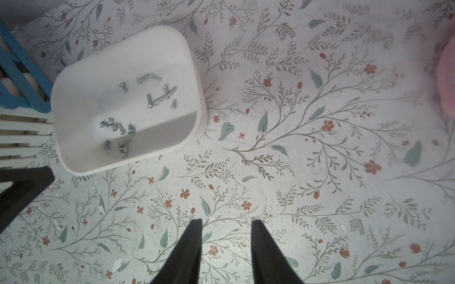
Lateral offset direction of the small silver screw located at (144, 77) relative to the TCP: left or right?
left
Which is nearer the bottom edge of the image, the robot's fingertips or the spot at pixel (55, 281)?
the spot at pixel (55, 281)
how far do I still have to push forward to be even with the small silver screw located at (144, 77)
0.241 metres
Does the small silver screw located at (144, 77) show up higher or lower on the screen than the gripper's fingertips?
higher
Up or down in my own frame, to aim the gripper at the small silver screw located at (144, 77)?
up
